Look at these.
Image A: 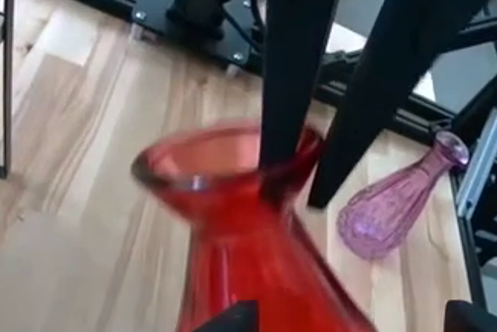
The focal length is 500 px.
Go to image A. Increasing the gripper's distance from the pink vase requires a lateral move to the left.
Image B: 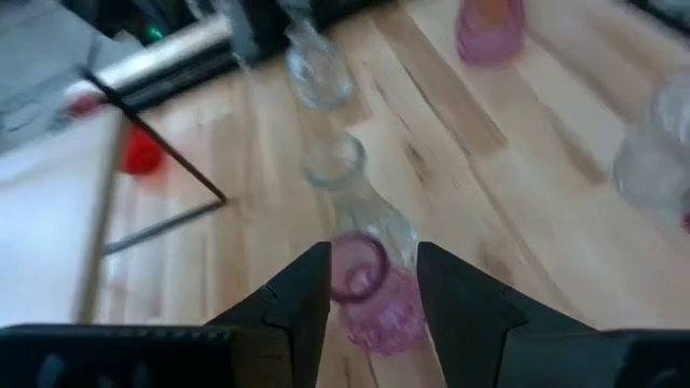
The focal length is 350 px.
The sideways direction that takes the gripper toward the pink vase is right.
